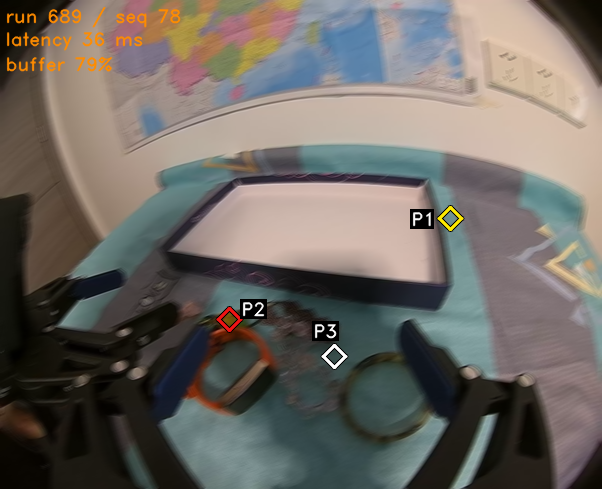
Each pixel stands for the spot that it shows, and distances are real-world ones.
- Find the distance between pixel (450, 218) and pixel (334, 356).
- Roughly 21.8 centimeters in a straight line.
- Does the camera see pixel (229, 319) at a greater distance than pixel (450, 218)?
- no
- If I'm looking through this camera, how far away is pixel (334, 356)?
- Around 15.2 centimeters.
